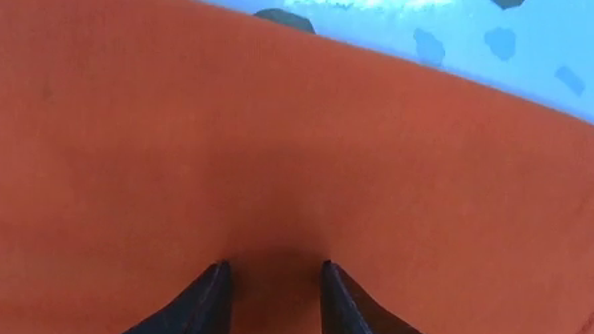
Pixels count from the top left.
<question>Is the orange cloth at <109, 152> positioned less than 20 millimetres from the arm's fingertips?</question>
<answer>no</answer>
